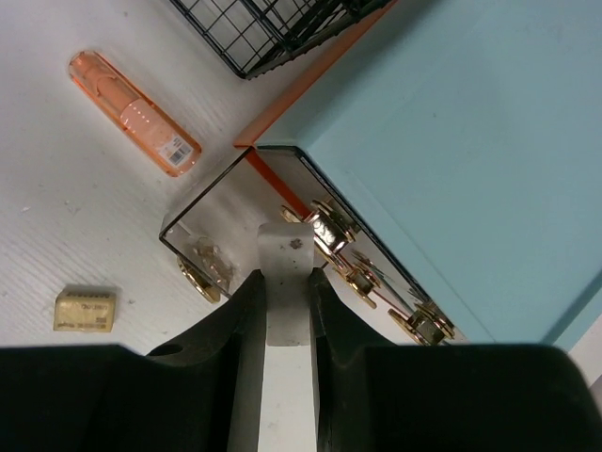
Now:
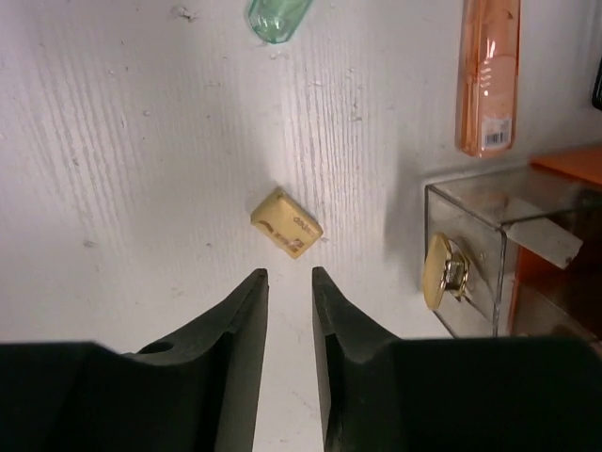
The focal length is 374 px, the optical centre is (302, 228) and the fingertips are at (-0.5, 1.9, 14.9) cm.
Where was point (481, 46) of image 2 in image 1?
[110, 108]
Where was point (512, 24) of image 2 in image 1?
[119, 81]
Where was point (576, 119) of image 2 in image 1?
[247, 94]
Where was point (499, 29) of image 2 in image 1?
[112, 90]
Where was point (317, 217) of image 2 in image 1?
[110, 290]
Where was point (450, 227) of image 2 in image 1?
[183, 241]
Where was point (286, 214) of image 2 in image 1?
[73, 308]
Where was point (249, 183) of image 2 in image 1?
[36, 305]
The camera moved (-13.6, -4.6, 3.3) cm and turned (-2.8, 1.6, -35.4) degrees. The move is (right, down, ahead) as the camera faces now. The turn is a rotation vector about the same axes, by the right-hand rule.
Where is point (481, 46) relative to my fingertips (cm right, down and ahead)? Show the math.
In image 1: (110, 108)
Lens distortion: small
Without the rotation = (110, 108) rotated by (2.8, -1.6, 35.4) degrees = (208, -9)
Disparity in x = 208 - 481 = -273 px
Pixels from centre = 208 - 302 = -94 px
Depth = (focal length * move right - pixels from centre * move ahead) / disparity = (374 * (-13.6) - (-94) * 3.3) / (-273) = (-5086.4 - (-310.2)) / (-273) = -4776.2 / (-273) = 17.5 cm
Right of the camera ≈ 8.5 cm
Down from the camera ≈ -8.7 cm
From the fingertips = (right, down, depth) - fingertips = (8.5, -8.7, 17.5) - (-0.5, 1.9, 14.9) = (9.0, -10.6, 2.6) cm
Would the fingertips close on that exact spot? no
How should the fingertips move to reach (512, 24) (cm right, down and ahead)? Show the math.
In image 1: (119, 81)
Lens distortion: small
Without the rotation = (119, 81) rotated by (2.8, -1.6, 35.4) degrees = (231, -27)
Disparity in x = 231 - 512 = -281 px
Pixels from centre = 231 - 302 = -71 px
Depth = (focal length * move right - pixels from centre * move ahead) / disparity = (374 * (-13.6) - (-71) * 3.3) / (-281) = (-5086.4 - (-234.3)) / (-281) = -4852.1 / (-281) = 17.3 cm
Right of the camera ≈ 9.9 cm
Down from the camera ≈ -9.6 cm
From the fingertips = (right, down, depth) - fingertips = (9.9, -9.6, 17.3) - (-0.5, 1.9, 14.9) = (10.4, -11.5, 2.4) cm
Would the fingertips close on that exact spot? no
